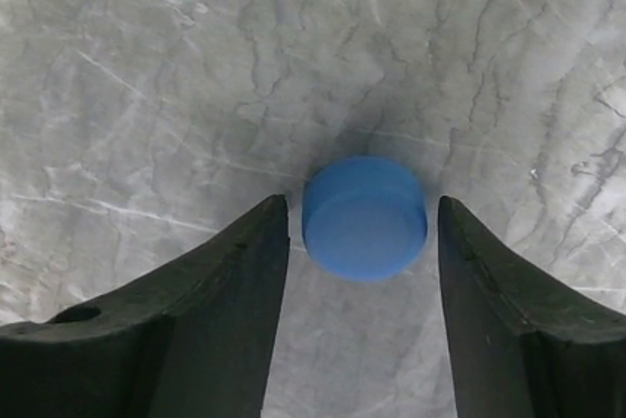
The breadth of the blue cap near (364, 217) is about 3.0 cm.
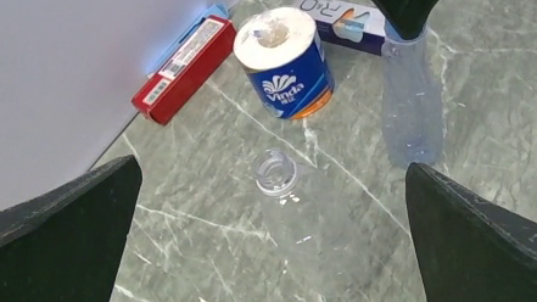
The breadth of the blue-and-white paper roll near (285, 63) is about 9.6 cm.
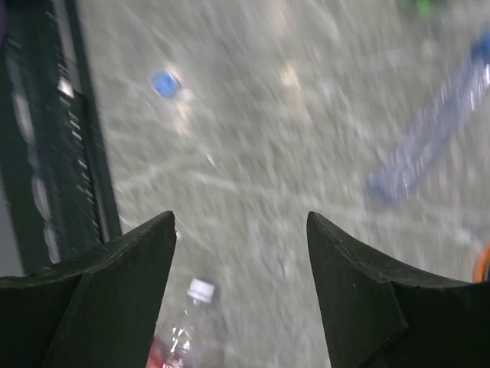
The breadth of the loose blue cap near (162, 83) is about 3.6 cm.
